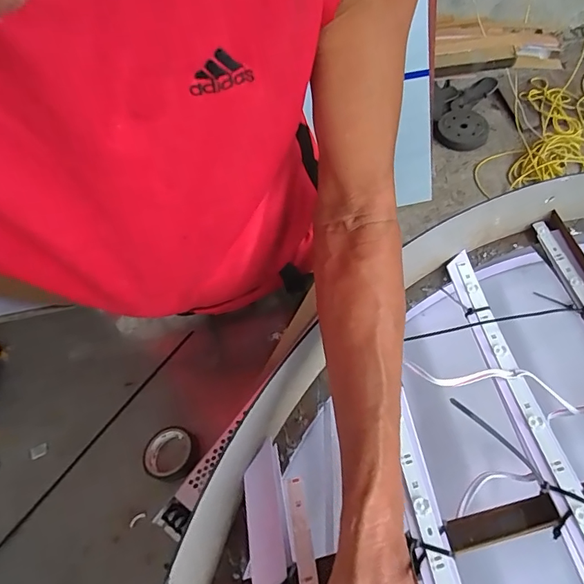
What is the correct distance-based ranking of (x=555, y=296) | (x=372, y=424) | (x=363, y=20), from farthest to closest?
(x=555, y=296)
(x=372, y=424)
(x=363, y=20)

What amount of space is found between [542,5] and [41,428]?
6.369ft

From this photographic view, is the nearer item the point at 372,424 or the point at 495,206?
the point at 372,424

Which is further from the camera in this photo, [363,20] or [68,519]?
[68,519]

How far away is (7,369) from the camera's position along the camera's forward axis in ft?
2.214

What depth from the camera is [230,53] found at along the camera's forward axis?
9.25 inches

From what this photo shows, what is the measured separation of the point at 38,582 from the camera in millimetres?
519

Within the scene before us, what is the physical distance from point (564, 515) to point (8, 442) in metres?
0.598

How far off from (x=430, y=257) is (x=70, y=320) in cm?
52.2

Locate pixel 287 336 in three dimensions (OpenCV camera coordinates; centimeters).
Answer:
(0.2, 5.0, 56.2)

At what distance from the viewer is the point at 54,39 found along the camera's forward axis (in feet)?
0.657

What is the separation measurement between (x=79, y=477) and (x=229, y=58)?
49.6 cm

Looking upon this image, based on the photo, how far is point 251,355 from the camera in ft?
1.948

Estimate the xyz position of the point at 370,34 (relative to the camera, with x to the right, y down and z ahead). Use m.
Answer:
(0.046, -0.149, 0.246)

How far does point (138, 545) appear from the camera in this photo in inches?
20.04

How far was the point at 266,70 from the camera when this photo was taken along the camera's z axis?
0.814ft

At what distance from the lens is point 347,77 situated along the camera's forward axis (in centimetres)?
26.6

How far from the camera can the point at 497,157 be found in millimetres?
1646

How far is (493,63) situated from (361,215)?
1429 millimetres

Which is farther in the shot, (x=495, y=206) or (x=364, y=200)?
(x=495, y=206)

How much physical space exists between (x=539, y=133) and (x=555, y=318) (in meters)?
1.420

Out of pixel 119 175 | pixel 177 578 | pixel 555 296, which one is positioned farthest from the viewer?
pixel 555 296

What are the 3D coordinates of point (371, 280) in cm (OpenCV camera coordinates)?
(6.4, -1.0, 34.0)
